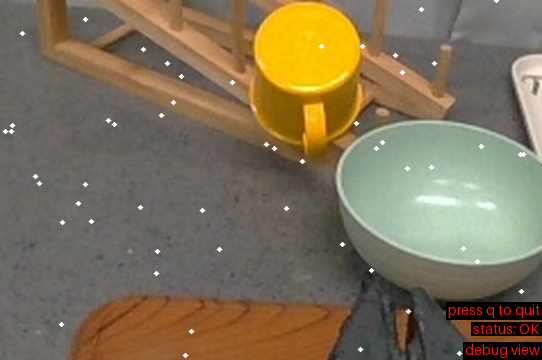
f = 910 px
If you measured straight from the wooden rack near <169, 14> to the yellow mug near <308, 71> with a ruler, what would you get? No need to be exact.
16 cm.

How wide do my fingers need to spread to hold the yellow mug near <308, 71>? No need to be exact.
7 cm.

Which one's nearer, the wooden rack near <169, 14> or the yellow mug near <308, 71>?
The yellow mug.

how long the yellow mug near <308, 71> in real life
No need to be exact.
10 cm.

